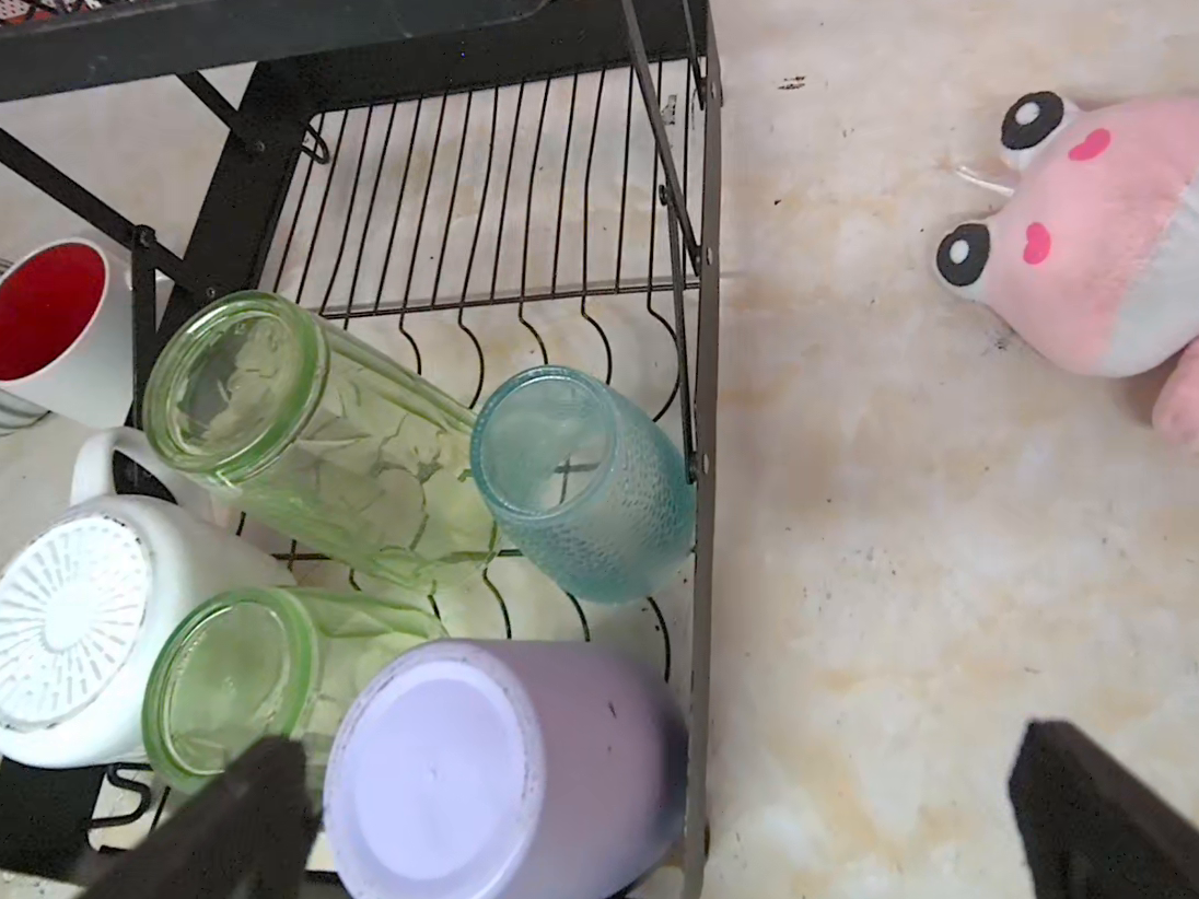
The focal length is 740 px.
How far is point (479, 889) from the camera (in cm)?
17.1
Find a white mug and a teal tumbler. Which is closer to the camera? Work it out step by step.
White mug: at (54, 316), depth ≈ 42.8 cm
Teal tumbler: at (579, 471), depth ≈ 25.6 cm
Comparison: 25.6 < 42.8
Closer to the camera: teal tumbler
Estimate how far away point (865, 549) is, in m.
0.33
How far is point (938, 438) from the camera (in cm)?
34.3
